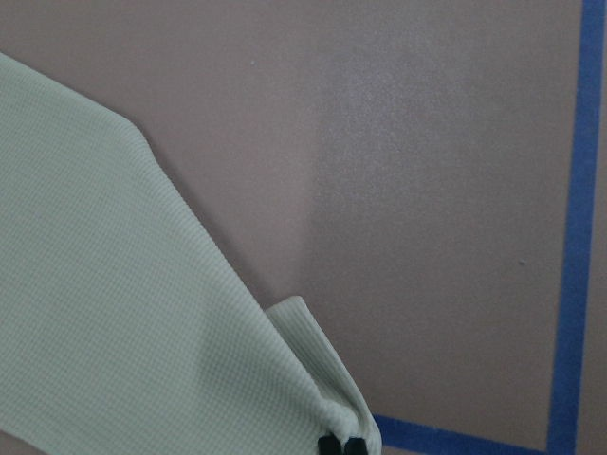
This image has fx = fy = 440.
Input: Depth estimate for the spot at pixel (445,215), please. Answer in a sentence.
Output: The estimated depth of the spot at pixel (445,215) from the camera is 18.0cm.
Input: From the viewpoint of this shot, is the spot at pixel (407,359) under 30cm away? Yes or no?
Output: Yes
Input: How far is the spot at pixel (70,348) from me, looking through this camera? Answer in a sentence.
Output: The spot at pixel (70,348) sits 17.6cm from the camera.
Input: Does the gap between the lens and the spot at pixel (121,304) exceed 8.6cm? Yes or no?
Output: Yes
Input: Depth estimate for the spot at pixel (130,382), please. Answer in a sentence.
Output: Along the camera's viewing axis, the spot at pixel (130,382) is 17.1cm out.
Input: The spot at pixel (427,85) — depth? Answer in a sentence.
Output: The distance from the camera to the spot at pixel (427,85) is 19.4cm.
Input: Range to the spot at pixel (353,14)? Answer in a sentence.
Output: Looking through the camera, the spot at pixel (353,14) is about 20.5cm away.
